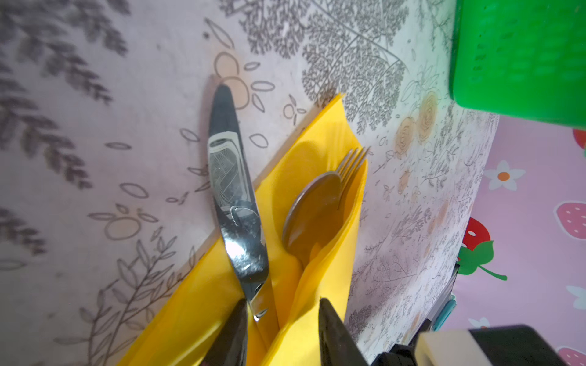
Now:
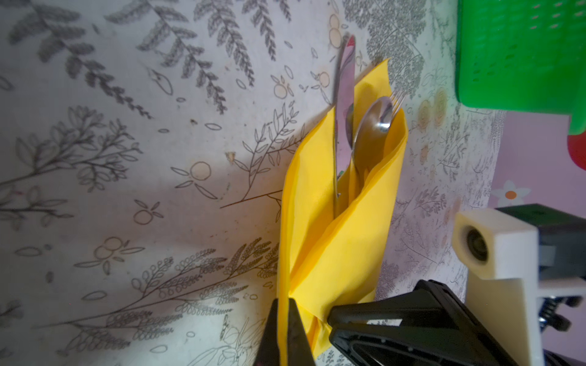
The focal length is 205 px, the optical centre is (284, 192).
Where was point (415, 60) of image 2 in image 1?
[390, 71]
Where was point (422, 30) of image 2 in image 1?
[402, 23]
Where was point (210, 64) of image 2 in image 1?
out of view
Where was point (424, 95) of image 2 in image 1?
[404, 112]
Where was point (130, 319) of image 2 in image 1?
out of view
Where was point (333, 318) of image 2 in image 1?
out of view
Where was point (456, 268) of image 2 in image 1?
[440, 265]
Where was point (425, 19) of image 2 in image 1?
[406, 4]
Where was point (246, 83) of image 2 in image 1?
[23, 256]
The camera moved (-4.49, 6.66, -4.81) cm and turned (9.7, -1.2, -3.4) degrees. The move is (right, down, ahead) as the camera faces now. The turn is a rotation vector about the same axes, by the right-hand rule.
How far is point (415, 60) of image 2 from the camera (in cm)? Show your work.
Match in image 1: (390, 71)
Lens distortion: small, but non-square pixels can throw off triangulation
Depth ≈ 18.2 cm
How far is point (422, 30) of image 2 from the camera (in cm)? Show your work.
Match in image 1: (402, 23)
Lens distortion: small, but non-square pixels can throw off triangulation
Depth ≈ 18.1 cm
